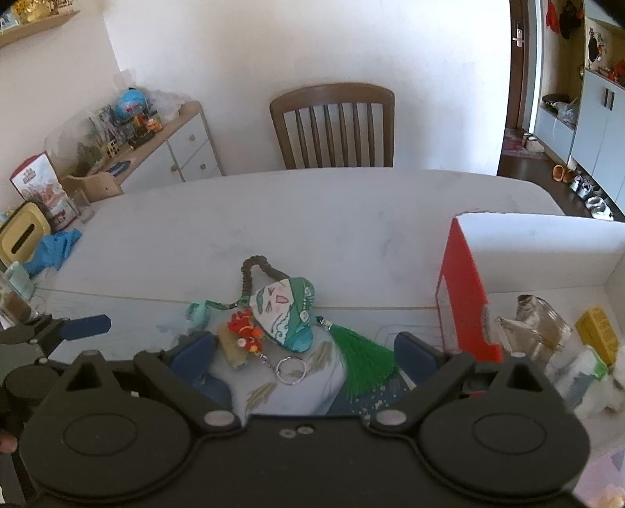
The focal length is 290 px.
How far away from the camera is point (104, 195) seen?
66.7 centimetres

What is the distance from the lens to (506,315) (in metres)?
0.263

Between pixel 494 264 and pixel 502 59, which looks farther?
pixel 502 59

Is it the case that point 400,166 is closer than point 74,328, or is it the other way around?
point 74,328

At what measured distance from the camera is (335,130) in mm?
1055

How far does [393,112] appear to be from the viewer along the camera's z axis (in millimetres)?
920

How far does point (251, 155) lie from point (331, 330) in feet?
3.725

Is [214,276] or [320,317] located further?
[214,276]

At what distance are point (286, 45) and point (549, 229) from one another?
42.08 inches

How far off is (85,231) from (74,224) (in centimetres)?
10.2

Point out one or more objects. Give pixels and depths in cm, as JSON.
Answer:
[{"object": "box", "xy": [465, 289], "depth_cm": 20.4}]

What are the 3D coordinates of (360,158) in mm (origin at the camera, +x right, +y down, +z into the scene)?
(220, -443, 1115)

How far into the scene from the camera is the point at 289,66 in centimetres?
92.3

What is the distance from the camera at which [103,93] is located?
2.779ft

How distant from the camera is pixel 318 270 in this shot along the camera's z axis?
0.360 meters

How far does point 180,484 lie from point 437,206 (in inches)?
17.87

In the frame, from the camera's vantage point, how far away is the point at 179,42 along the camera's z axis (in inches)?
32.92

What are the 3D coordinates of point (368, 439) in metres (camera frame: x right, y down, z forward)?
(0.012, 0.035, 0.051)
